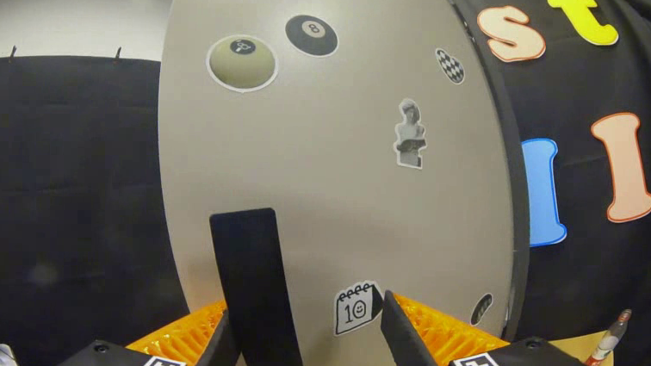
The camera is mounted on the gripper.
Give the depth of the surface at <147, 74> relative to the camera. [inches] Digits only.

43.4

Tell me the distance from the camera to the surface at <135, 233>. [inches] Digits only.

36.0

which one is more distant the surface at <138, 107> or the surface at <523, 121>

surface at <138, 107>

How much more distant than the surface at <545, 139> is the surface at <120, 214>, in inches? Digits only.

15.7

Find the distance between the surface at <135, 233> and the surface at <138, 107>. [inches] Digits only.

25.7

